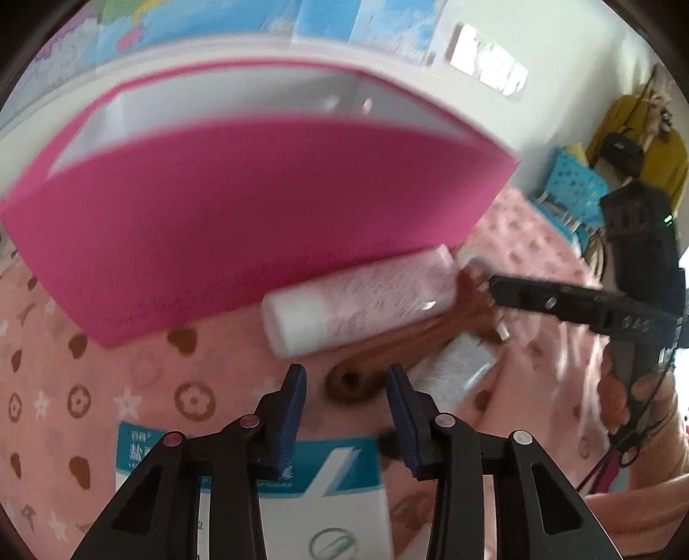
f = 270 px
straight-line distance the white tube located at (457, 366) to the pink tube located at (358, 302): 7 cm
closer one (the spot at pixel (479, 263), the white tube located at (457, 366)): the white tube located at (457, 366)
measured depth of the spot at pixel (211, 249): 10 cm
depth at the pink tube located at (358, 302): 13 cm
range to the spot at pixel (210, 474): 6 cm
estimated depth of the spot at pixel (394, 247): 17 cm
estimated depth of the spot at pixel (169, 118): 18 cm
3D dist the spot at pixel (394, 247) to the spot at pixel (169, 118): 27 cm
